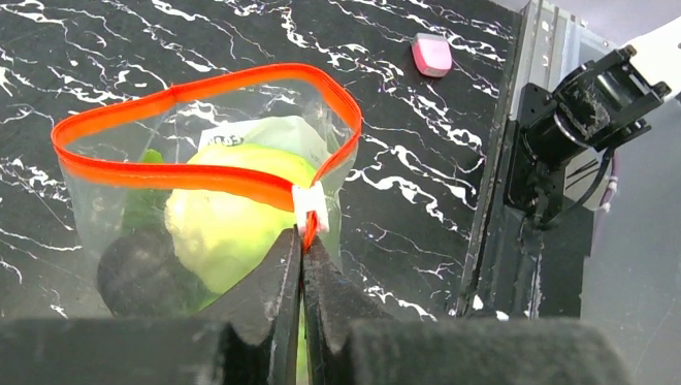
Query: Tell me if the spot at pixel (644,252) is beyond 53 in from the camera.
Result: no
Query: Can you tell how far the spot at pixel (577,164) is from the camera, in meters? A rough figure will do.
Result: Close to 0.56 m.
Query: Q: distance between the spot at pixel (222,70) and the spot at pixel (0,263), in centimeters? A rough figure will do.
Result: It's about 27 cm.
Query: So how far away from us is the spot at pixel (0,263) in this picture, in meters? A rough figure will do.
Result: Roughly 0.33 m from the viewpoint.
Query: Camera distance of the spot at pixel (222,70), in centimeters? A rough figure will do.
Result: Looks like 47 cm.
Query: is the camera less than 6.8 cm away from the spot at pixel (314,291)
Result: no
